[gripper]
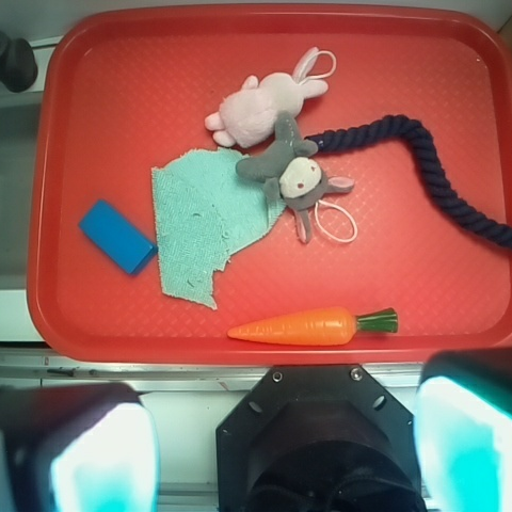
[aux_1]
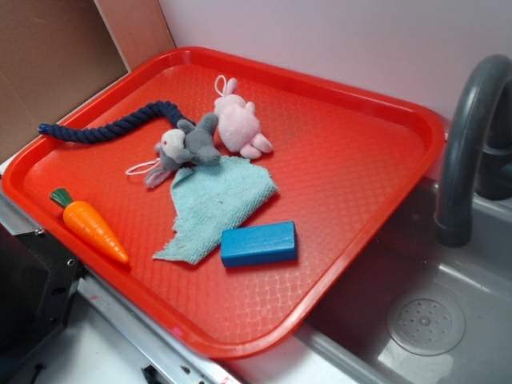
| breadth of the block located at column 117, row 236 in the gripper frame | 30 mm |
